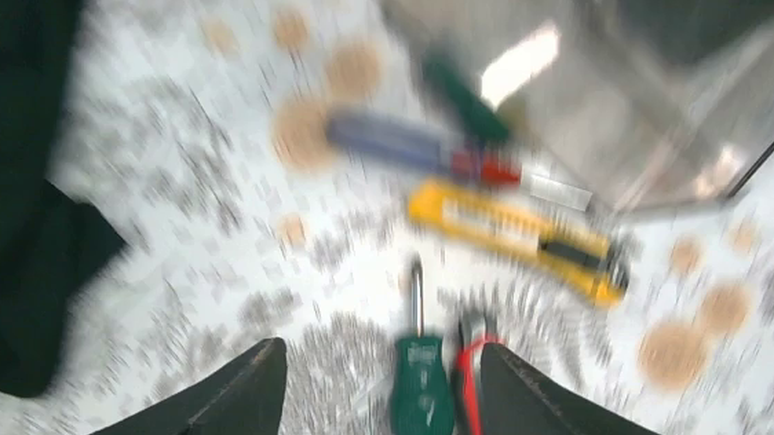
Which way should the camera pan to bring the black cloth at (32,242) to the centre of the view, left or right?
Left
If the photo were flipped horizontally, which side would the black cloth at (32,242) be on, left or right?
Right
